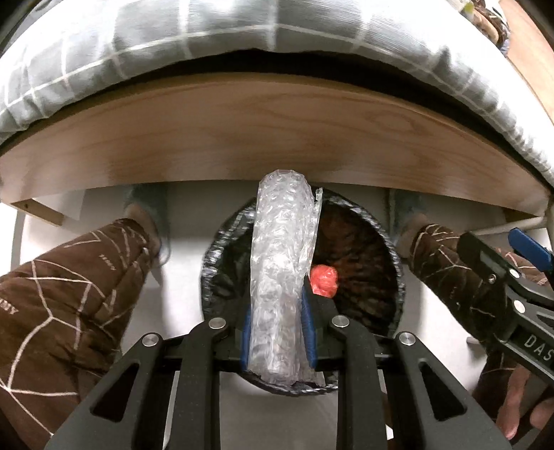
Measured point to point, the black-lined trash bin at pixel (394, 259) and point (277, 372) are 27.3 centimeters apart.
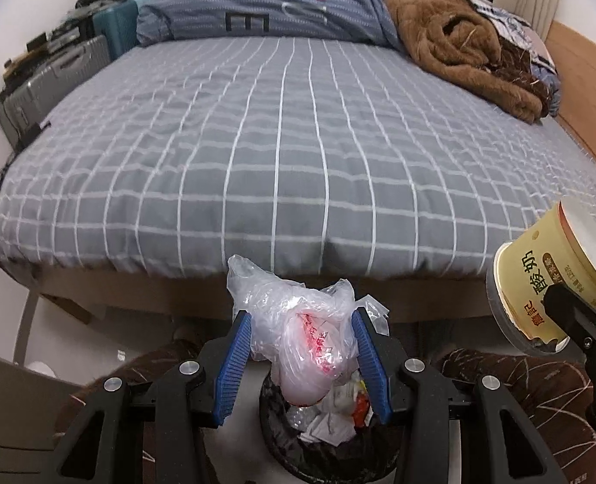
Measured point to point, the black-lined bin at pixel (329, 450) and the bed at pixel (303, 152) are 53.2 centimeters apart.
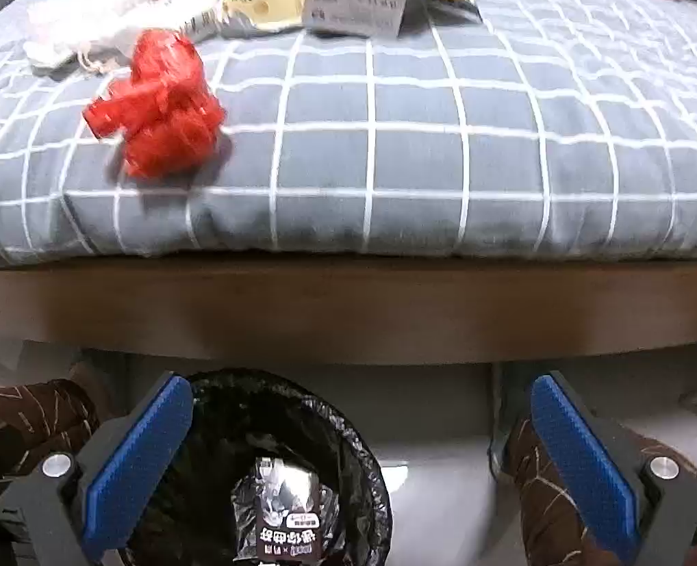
Measured point to point, the dark snack packet at pixel (286, 520) and the white crumpled bag at pixel (108, 13) are 63.1 centimeters apart.
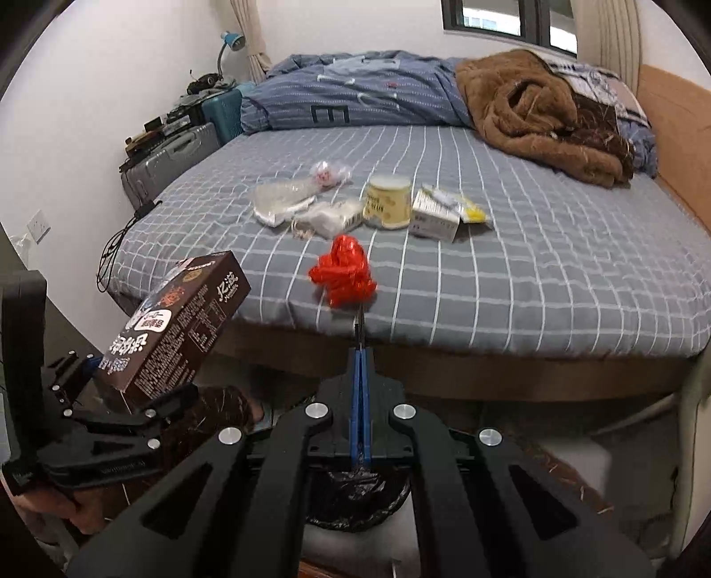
Measured point to point, the grey suitcase at pixel (171, 158) and the blue duvet at pixel (356, 94) are 76.0 centimeters apart.
